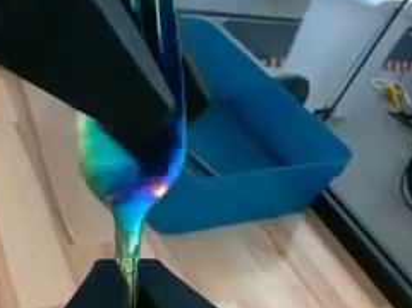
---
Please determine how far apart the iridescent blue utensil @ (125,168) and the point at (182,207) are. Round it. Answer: I get 0.32 meters.
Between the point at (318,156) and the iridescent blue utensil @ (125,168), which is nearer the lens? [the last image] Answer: The iridescent blue utensil @ (125,168) is nearer.
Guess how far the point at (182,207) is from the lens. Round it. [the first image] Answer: Close to 0.43 meters.
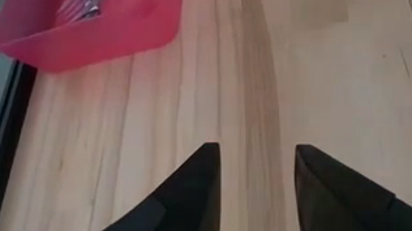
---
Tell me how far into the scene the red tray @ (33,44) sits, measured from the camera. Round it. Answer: I'd say 0.41 meters.
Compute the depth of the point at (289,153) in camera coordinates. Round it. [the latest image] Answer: Close to 0.31 meters.
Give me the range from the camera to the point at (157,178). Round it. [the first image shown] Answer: It's 0.12 meters away.
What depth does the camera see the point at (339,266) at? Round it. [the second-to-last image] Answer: Roughly 0.50 meters.
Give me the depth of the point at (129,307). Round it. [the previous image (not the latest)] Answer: 0.08 meters from the camera.
